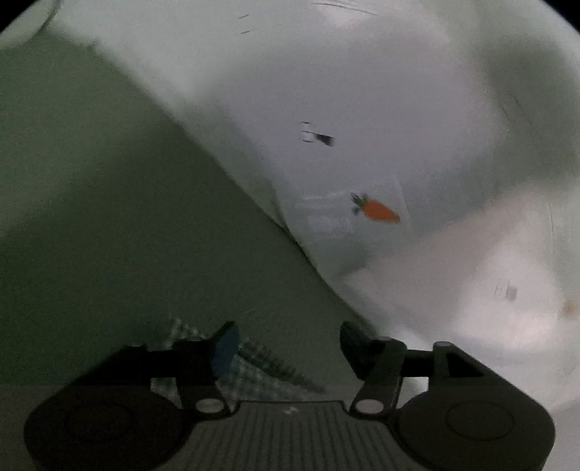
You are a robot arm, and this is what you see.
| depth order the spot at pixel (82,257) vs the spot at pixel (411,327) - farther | the spot at pixel (411,327) |
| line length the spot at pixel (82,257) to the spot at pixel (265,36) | 344mm |
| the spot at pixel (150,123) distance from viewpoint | 313mm |
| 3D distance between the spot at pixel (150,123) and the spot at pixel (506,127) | 483mm |
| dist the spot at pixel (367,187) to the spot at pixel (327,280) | 177mm |
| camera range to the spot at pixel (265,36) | 266mm |
